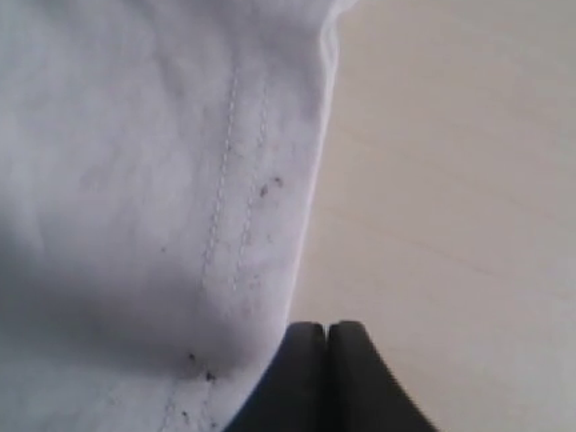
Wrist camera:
### depth from camera for the stitched hem @ (x=224, y=162)
Answer in cm.
14

### camera to the spot at (x=166, y=48) distance pls
Answer in cm.
14

### What's the z-distance of the spot at (x=174, y=171) from the camera (cm)?
14

### How far is the spot at (x=95, y=318) from me, looking through this camera (cm)?
14

### Give the 3D distance separating the stitched hem @ (x=224, y=162) and the spot at (x=95, y=318). Answer in cm.
4

